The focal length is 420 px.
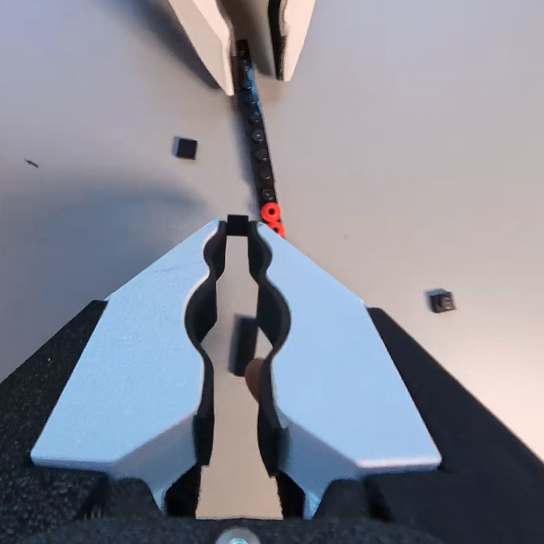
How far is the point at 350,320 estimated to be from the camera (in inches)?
3.66

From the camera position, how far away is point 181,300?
0.095 metres

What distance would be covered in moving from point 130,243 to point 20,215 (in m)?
0.048

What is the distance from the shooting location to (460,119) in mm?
188

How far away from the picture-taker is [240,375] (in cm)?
17.1

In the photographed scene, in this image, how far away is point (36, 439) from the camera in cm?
6.4

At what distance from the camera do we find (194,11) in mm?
140

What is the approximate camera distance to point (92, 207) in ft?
0.558

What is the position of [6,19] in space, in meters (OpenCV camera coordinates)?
(-0.115, -0.109, 0.169)

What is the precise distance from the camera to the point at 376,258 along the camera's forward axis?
182 millimetres

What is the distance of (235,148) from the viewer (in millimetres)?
177

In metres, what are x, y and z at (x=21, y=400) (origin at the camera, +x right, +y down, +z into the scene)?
(-0.044, 0.022, 0.070)

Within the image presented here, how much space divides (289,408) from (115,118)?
0.496 feet

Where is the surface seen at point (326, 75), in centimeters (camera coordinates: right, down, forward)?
(2.3, -8.6, 18.2)
